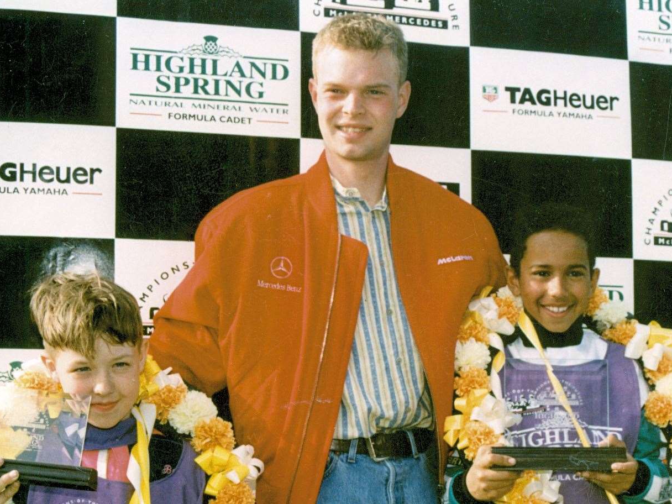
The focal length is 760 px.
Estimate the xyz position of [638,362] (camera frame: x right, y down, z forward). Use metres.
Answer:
(1.08, 0.40, 2.74)

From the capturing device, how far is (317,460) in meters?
2.45

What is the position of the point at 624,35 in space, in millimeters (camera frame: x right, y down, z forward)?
(1274, -955, 3387)

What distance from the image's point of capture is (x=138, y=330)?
2.30 meters

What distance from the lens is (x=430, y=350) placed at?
2606 millimetres

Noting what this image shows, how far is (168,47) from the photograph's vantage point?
116 inches

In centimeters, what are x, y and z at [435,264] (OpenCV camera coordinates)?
(36, 5, 274)

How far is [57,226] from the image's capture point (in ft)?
9.32

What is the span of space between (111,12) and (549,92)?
1842 millimetres

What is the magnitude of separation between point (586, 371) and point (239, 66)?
5.68 feet

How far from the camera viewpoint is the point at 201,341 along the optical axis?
2549 millimetres

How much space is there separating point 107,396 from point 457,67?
1974mm

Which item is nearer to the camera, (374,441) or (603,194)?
(374,441)

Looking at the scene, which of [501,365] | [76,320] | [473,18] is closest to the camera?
[76,320]

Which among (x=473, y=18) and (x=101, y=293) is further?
(x=473, y=18)

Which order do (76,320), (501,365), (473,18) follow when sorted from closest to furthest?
(76,320) < (501,365) < (473,18)

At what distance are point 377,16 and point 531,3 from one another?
88 cm

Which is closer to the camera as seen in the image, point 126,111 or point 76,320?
point 76,320

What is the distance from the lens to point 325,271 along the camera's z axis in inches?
104

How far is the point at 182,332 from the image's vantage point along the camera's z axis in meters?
2.56

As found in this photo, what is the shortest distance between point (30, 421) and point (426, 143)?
1.88 m

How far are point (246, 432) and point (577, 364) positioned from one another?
1160mm

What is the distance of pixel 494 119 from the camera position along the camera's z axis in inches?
128
